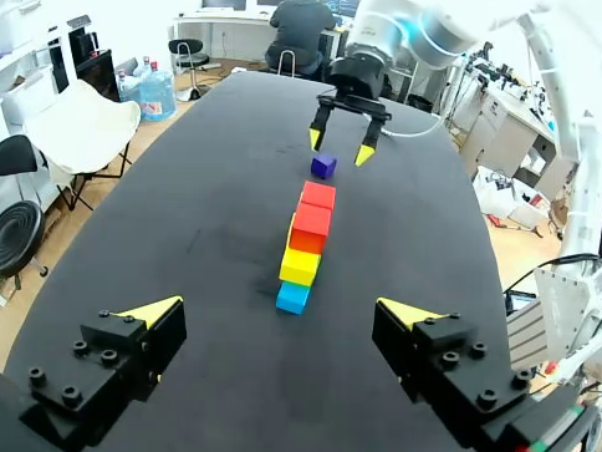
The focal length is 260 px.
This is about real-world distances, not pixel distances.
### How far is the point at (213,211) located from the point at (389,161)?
Roughly 14.2in.

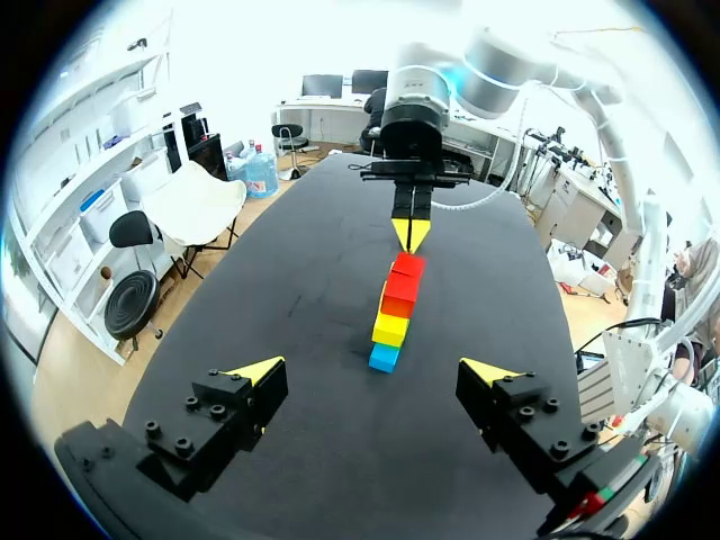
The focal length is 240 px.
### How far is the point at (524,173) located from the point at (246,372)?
Roughly 122.0in.

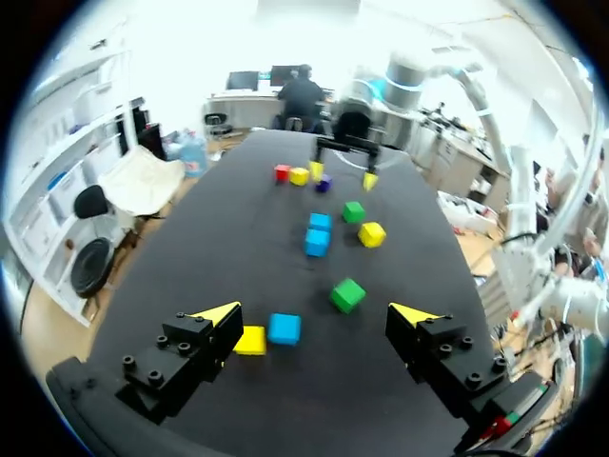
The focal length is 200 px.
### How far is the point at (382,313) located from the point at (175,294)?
Roughly 12.1in.

